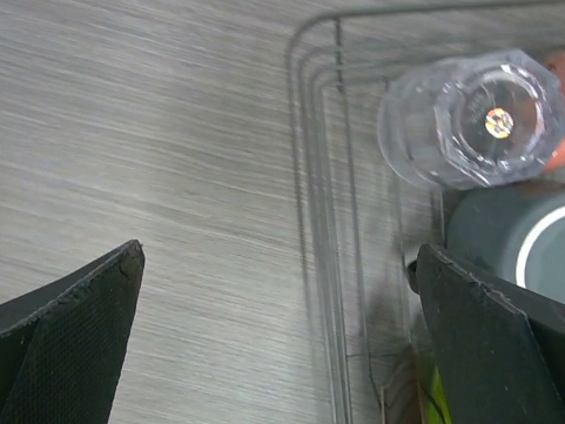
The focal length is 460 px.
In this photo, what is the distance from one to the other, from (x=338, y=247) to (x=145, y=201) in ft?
0.47

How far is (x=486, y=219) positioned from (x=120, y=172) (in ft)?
0.81

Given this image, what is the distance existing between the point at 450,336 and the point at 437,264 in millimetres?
21

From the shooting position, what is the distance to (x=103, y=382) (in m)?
0.12

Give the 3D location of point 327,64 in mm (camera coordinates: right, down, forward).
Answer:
(32, -105, 324)

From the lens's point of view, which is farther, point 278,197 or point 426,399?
point 278,197

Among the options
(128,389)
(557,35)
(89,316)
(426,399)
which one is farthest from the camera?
(128,389)

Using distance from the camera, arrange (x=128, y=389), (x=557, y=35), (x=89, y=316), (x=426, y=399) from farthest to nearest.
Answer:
1. (x=128, y=389)
2. (x=557, y=35)
3. (x=426, y=399)
4. (x=89, y=316)

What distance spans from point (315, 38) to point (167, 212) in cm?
16.4

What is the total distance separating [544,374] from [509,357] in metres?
0.01

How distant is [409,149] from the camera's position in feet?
0.86

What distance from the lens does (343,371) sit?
0.35 metres

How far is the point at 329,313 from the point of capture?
13.49 inches

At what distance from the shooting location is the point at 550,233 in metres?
0.22

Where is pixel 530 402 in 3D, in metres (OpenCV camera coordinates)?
(0.046, 0.035, 0.084)

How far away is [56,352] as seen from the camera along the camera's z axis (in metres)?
0.10

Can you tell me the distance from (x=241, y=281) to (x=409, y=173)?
144 millimetres

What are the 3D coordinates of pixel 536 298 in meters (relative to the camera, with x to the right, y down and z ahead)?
(0.054, 0.019, 0.097)

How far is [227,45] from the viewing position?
324mm

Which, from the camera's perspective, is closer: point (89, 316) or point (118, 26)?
point (89, 316)

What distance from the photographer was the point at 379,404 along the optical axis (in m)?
0.35

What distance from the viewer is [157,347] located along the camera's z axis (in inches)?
13.73

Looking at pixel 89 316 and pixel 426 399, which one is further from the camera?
pixel 426 399
